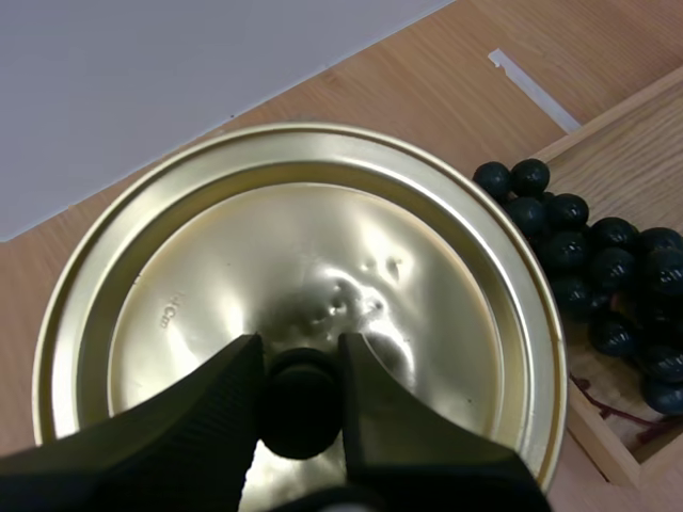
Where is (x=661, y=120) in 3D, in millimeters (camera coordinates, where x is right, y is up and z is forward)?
(204, 88, 268)

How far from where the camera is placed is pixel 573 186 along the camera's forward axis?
0.256 meters

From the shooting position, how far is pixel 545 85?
294 millimetres

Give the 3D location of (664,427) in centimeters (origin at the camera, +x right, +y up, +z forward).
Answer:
(15.6, -8.6, 20.4)

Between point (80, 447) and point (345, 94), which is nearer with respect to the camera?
point (80, 447)

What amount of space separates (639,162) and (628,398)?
14.6 cm

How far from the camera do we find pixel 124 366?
0.148 metres

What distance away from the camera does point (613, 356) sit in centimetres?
20.0

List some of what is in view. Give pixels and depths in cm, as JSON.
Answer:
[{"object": "thin gold metal lid", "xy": [320, 246], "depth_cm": 15.2}]

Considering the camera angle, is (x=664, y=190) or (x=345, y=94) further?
(x=345, y=94)

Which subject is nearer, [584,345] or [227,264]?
[227,264]

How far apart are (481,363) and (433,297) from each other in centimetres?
3.0

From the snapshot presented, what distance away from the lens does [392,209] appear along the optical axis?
154 millimetres

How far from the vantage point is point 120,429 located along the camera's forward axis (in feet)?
0.222

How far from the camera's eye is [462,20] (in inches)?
12.59

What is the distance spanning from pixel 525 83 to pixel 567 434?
23.2cm

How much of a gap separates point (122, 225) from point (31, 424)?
0.558 ft

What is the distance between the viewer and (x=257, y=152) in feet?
0.495
